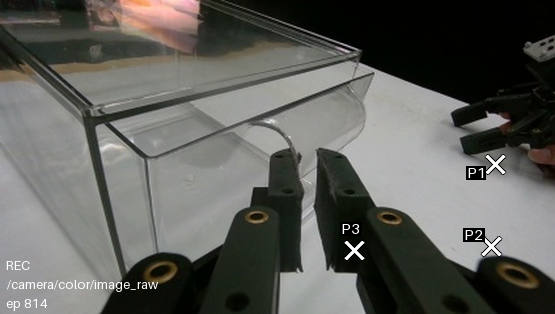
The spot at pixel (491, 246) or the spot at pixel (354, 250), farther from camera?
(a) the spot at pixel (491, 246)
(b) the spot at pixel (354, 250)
a
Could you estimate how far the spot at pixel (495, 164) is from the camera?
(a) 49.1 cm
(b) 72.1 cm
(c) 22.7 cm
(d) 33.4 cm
d
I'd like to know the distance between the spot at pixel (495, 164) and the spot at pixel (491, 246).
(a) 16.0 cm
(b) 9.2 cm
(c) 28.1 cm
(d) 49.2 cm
a
